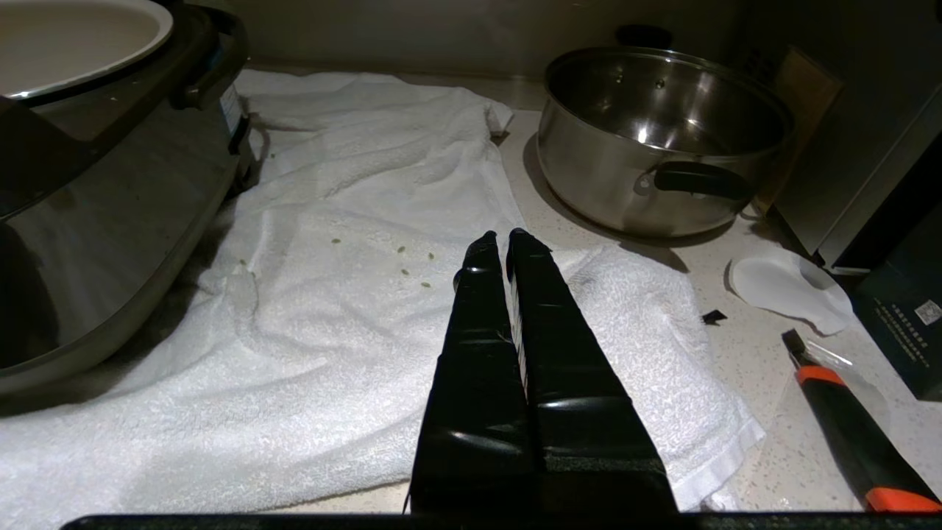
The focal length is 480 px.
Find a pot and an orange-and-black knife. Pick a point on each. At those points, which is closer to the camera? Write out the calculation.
Pot: pixel (633, 153), depth ≈ 41.0 cm
Orange-and-black knife: pixel (887, 486), depth ≈ 29.1 cm
Depths: 29.1 < 41.0
Closer to the camera: orange-and-black knife
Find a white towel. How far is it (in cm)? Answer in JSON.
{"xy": [256, 417], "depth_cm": 31.4}
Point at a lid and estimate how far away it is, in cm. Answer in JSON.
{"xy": [126, 26], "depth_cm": 38.3}
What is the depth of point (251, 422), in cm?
31.1
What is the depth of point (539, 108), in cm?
65.4
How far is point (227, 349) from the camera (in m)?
0.350
